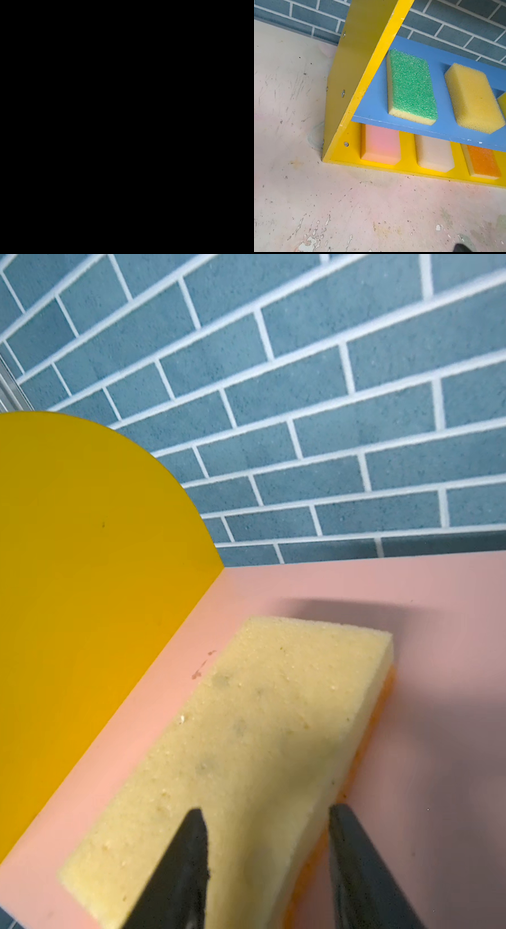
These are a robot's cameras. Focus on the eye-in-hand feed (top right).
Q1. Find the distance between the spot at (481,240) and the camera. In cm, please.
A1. It's roughly 45.5 cm from the lens.

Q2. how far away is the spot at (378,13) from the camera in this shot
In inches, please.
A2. Roughly 8.3 in from the viewpoint.

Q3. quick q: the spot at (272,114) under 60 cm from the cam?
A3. yes

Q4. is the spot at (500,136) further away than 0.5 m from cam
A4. no

